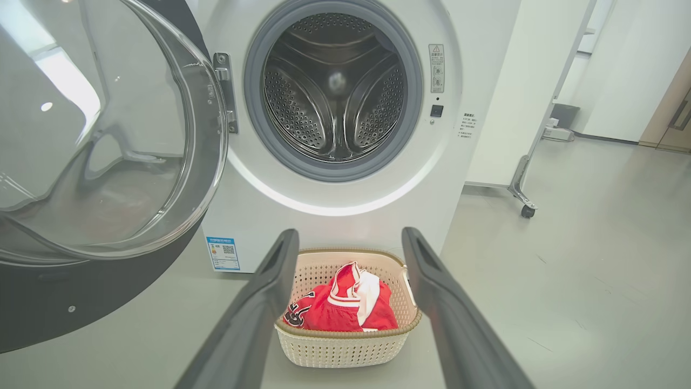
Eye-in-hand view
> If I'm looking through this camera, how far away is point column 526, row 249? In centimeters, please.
93.7 centimeters
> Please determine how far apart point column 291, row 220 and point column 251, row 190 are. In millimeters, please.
109 millimeters
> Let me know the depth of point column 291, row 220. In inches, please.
23.7 inches
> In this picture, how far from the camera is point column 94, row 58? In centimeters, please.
24.4 centimeters
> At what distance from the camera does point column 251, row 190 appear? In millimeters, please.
564 millimeters
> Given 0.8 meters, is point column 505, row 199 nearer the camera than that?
no
